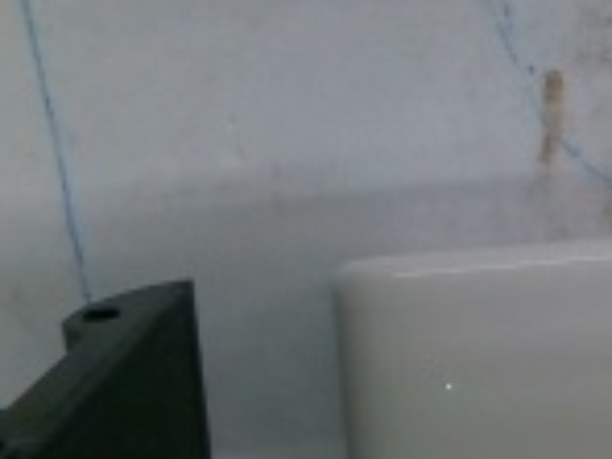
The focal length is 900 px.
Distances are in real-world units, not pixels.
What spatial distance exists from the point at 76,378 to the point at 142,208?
0.035 metres

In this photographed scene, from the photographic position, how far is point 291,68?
10.6 centimetres

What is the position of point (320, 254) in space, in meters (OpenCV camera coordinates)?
(0.002, 0.003, 0.104)

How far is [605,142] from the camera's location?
3.88 inches

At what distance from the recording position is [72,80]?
0.110 meters

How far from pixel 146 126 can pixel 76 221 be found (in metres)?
0.014

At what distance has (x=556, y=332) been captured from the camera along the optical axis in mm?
73

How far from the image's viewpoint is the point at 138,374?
0.083 metres

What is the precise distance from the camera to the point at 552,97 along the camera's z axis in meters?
0.100

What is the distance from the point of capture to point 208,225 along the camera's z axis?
4.21 inches

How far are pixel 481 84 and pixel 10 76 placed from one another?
0.054 meters

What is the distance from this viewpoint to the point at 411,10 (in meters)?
0.103

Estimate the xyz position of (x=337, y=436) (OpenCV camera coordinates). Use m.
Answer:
(0.004, 0.024, 0.103)

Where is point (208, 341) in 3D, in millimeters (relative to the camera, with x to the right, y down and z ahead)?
(-11, 13, 106)

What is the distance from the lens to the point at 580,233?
0.324 ft

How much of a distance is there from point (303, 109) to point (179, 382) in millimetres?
34

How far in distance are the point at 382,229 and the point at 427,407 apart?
1.26 inches
